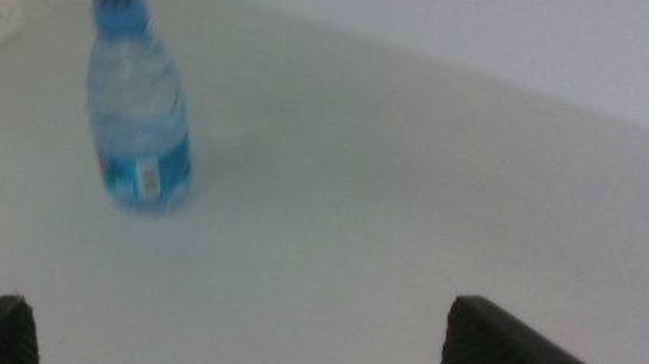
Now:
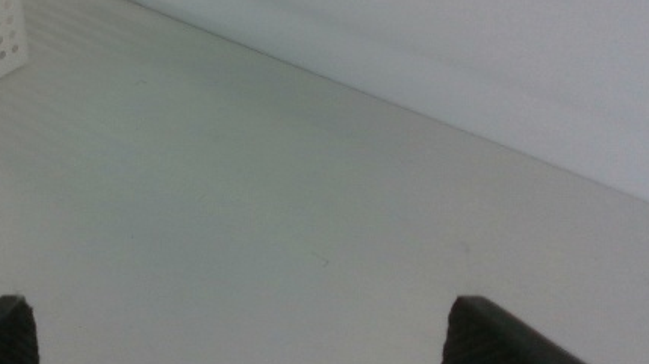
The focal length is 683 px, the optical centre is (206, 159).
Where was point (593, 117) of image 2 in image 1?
[606, 53]
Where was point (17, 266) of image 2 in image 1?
[22, 228]
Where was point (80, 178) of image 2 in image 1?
[83, 139]
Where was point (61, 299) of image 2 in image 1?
[68, 259]
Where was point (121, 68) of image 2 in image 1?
hidden
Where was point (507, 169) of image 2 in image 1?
[518, 112]
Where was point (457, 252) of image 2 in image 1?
[468, 197]
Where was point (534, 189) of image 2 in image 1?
[546, 131]
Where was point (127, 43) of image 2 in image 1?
hidden
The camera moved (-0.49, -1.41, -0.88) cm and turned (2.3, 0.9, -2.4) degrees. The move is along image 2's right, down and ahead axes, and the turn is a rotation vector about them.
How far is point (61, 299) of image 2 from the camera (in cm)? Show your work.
Same point in image 1: (68, 259)
Lens distortion: small
Corrected for the turn = (68, 259) rotated by (-2.3, -0.9, 2.4) degrees = (51, 281)
Disparity in y = 281 - 299 = -18 px
Pixels from centre = 281 - 159 = 122 px
Depth = (focal length * move down - pixels from centre * move ahead) / disparity = (683 * (-1.41) - 122 * (-0.88)) / (-18) = (-963.03 - (-107.36)) / (-18) = -855.67 / (-18) = 47.5 cm
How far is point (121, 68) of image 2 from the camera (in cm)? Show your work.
Same point in image 1: hidden, so can't triangulate
Depth: about 70.5 cm
